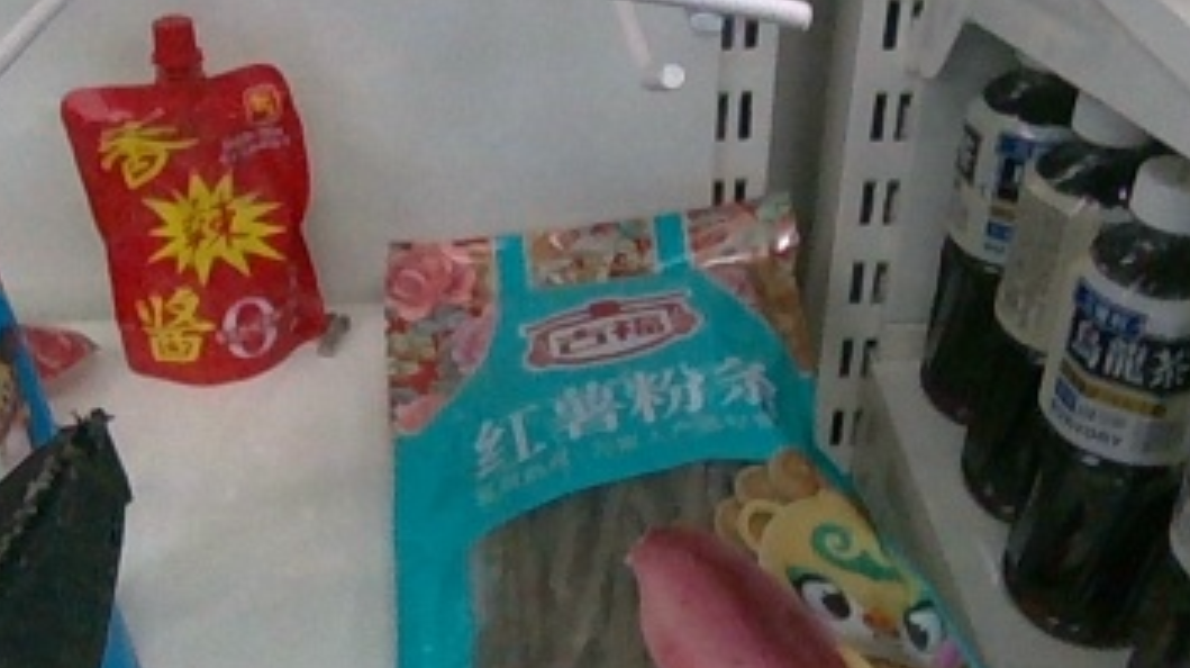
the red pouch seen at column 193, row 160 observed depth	59 centimetres
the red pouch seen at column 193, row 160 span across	9 centimetres
